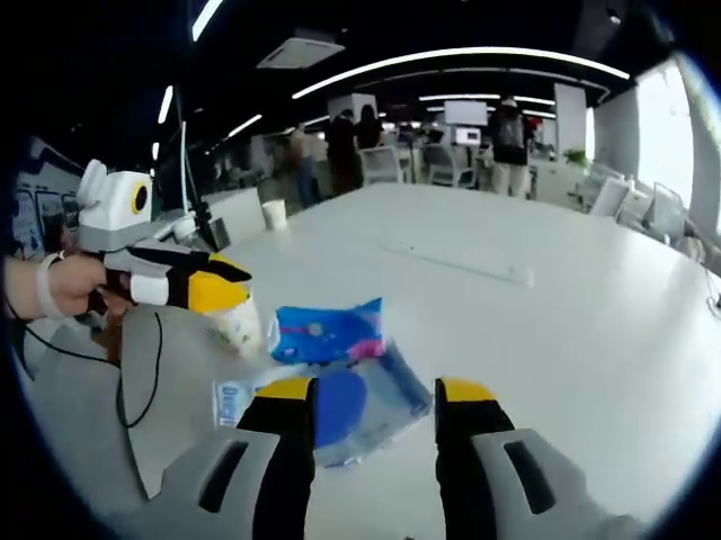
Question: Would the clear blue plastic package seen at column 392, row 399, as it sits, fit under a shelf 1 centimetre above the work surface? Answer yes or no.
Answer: no

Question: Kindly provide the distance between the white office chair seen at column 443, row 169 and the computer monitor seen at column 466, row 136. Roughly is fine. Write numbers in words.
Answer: seventy-five centimetres

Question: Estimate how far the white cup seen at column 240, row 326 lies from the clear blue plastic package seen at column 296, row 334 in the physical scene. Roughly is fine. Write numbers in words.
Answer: seven centimetres

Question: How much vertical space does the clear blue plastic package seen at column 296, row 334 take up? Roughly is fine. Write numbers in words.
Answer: four centimetres

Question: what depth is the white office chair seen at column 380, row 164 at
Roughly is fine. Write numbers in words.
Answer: two hundred sixty-six centimetres

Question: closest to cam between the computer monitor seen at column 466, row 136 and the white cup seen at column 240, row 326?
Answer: the white cup

